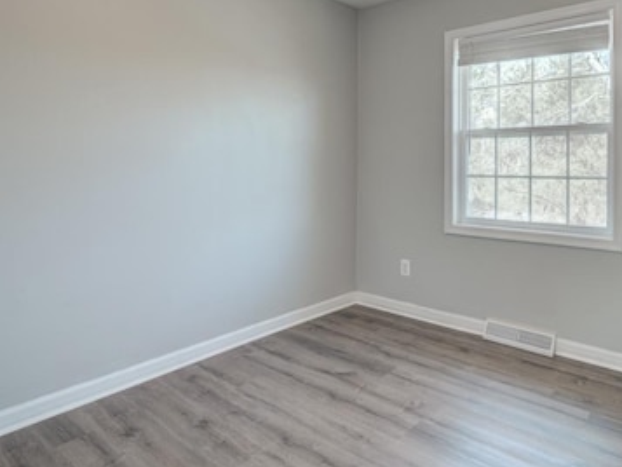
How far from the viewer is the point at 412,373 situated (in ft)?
8.83

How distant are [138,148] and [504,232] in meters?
2.29

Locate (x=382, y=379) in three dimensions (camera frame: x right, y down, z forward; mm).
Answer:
(423, 786, 2657)

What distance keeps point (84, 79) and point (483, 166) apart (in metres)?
2.45

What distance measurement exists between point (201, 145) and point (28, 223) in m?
0.94

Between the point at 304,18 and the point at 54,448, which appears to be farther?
the point at 304,18

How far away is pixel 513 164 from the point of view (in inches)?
114

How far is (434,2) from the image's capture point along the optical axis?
122 inches

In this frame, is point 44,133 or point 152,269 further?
point 152,269

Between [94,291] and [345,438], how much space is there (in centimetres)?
146

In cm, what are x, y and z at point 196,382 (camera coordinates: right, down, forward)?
(-58, 78, 279)

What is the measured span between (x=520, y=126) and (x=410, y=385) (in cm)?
177

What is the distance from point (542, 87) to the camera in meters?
2.67

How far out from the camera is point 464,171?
10.4ft

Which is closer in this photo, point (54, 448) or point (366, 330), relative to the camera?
point (54, 448)

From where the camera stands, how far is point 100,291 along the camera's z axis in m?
2.65

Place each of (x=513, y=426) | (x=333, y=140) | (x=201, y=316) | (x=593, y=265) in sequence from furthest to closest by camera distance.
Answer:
(x=333, y=140) > (x=201, y=316) > (x=593, y=265) > (x=513, y=426)

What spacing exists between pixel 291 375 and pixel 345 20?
2.69 m

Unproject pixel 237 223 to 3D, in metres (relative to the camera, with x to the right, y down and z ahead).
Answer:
(-0.45, -0.09, 3.15)

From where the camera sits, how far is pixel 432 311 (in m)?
3.44

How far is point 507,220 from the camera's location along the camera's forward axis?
117 inches

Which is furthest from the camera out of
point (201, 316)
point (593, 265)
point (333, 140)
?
point (333, 140)

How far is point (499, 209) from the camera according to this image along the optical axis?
3022mm
